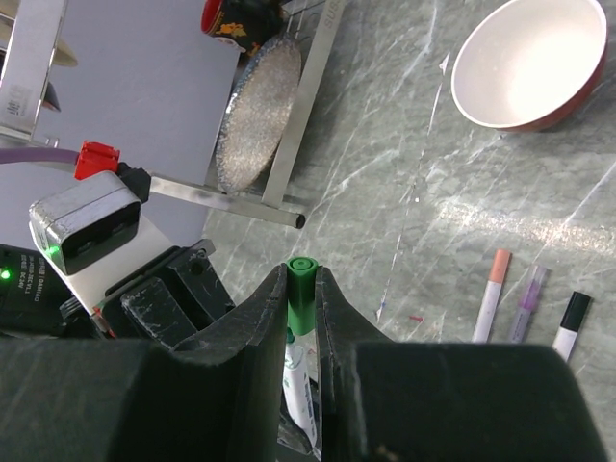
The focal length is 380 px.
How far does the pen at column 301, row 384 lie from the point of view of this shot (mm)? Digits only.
176
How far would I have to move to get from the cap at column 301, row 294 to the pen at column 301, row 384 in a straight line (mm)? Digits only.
59
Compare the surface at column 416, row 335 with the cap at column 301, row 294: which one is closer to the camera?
cap at column 301, row 294
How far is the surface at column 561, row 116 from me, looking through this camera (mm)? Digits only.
299
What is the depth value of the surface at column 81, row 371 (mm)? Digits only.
33
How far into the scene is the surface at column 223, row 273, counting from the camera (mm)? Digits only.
718
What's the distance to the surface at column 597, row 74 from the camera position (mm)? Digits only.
274
